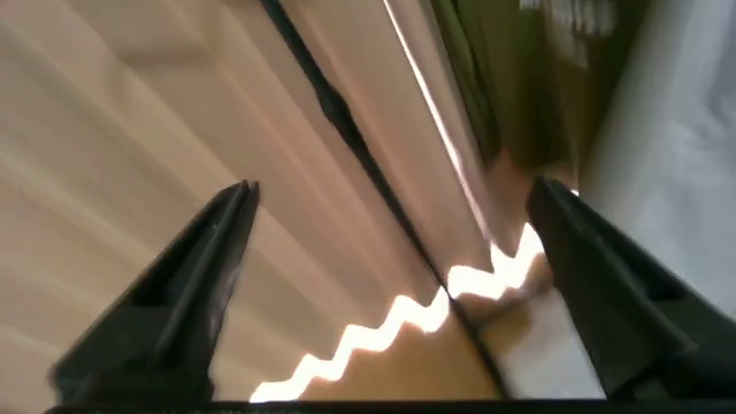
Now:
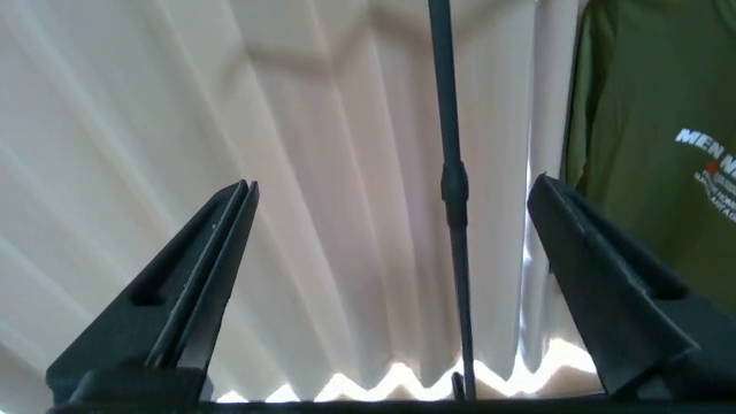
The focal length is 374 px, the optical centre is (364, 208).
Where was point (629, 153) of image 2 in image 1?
[494, 31]
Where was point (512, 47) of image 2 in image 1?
out of view
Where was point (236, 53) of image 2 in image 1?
[114, 65]
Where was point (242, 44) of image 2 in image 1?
[113, 55]
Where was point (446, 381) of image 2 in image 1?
[441, 294]
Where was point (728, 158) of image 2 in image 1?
out of view
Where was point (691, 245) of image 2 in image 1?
[567, 92]
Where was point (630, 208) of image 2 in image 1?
[517, 81]
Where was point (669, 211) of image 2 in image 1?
[543, 69]
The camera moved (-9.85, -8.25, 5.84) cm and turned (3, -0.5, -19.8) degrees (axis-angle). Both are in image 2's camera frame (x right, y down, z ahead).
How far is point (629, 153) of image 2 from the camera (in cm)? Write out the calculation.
Same point in image 1: (494, 31)
Lens distortion: small
Corrected for the turn = (494, 31) rotated by (-3, 0.5, 19.8) degrees = (543, 107)
Disparity in x = 543 − 629 = -86 px
Pixels from centre = 543 − 364 = 179 px
Depth = (focal length × move right − pixels from centre × move ahead) / disparity = (374 × (-9.85) − 179 × 5.84) / (-86) = (-3683.9 − 1045.36) / (-86) = -4729.26 / (-86) = 55.0 cm
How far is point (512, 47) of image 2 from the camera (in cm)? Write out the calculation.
Same point in image 1: out of view, so can't triangulate
Estimated depth ≈ 48.2 cm
